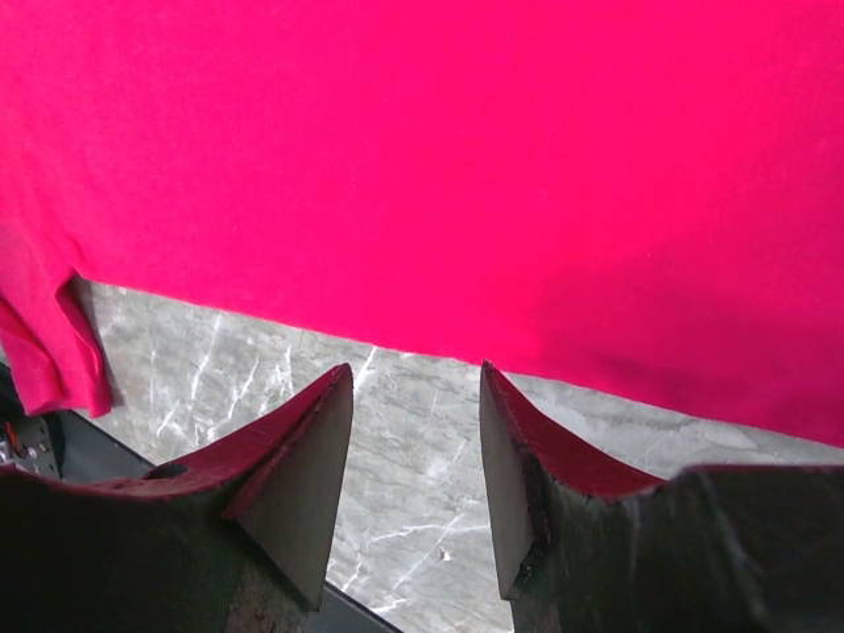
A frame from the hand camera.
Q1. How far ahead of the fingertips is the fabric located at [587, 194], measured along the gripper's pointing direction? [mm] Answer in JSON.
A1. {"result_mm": 46}

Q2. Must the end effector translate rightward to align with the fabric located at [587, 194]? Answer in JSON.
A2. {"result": true}

